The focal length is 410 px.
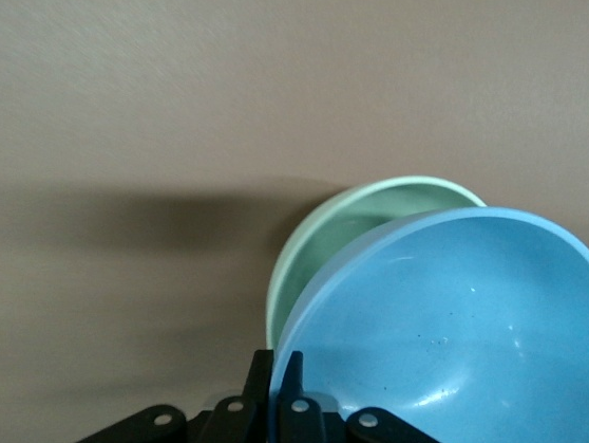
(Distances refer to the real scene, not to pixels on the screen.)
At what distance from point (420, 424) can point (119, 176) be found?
0.575ft

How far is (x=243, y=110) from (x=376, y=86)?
77mm

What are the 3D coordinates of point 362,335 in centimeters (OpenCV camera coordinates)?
(2.7, 4.5, 16.1)

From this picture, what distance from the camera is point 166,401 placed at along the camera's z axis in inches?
9.22

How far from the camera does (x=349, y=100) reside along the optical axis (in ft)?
0.745

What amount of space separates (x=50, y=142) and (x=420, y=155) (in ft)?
0.651

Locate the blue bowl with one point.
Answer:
(469, 332)

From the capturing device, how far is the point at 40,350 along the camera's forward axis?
0.207 m

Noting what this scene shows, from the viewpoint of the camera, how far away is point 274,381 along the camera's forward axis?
0.132 m

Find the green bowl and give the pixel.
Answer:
(326, 233)

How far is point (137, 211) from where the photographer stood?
0.677 feet

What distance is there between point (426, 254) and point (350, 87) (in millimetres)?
116

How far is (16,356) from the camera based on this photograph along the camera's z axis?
0.204m

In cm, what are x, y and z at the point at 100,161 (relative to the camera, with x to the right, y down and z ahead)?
(-9.2, -2.9, 19.6)

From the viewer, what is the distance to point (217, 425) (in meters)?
0.107

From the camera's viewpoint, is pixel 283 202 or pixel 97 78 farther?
pixel 283 202

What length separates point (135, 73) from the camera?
19.2 cm

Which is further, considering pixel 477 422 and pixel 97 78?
pixel 97 78

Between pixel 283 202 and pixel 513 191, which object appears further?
pixel 513 191
